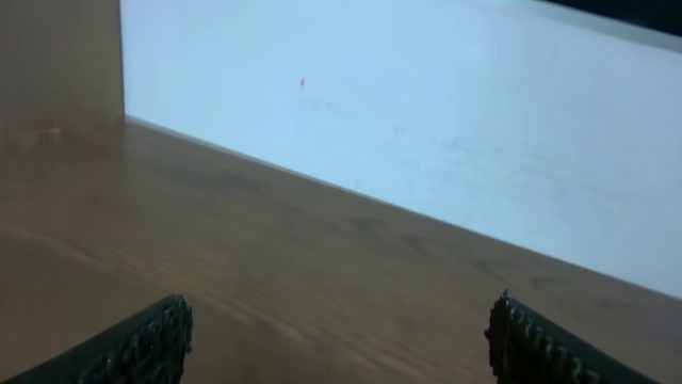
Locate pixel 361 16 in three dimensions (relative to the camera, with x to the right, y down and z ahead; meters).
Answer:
(0.028, -0.270, 0.530)

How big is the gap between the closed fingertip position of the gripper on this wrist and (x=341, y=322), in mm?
299

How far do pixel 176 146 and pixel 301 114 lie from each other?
0.786 feet

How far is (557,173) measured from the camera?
565 mm

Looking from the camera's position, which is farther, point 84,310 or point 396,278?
point 396,278

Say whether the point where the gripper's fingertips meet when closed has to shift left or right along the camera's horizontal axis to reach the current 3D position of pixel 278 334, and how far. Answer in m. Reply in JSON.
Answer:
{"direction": "left", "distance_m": 0.064}

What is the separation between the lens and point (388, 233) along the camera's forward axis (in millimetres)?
557

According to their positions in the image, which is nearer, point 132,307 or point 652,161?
point 132,307

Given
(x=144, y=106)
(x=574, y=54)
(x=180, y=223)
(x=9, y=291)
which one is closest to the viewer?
(x=9, y=291)

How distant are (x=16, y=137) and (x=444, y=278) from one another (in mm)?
665

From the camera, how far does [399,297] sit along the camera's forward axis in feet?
1.420

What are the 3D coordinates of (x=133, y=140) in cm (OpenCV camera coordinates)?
(-37.5, -9.3, 61.3)

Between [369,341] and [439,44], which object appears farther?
[439,44]

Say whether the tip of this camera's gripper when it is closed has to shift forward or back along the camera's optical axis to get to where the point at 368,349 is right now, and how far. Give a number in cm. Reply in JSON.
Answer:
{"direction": "forward", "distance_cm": 25.7}

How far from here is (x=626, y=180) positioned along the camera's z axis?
1.804 feet

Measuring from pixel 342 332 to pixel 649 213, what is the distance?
1.818 ft

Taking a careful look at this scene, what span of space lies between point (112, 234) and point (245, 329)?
20.4 centimetres

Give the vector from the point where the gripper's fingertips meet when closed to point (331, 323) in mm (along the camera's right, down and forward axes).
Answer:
(-12, 107, 275)

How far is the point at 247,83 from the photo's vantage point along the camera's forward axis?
23.81 inches

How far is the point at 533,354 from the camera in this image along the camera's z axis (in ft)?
0.249

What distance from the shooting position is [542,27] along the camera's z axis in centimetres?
49.0

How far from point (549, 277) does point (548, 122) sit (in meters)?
0.251

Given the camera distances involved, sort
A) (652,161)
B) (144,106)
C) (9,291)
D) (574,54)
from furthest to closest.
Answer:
(144,106) > (652,161) > (574,54) > (9,291)

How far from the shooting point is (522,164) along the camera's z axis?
0.570 metres

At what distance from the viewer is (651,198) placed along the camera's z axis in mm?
554

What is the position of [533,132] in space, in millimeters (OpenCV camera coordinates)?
(301, -95, 547)

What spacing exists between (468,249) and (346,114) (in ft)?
0.999
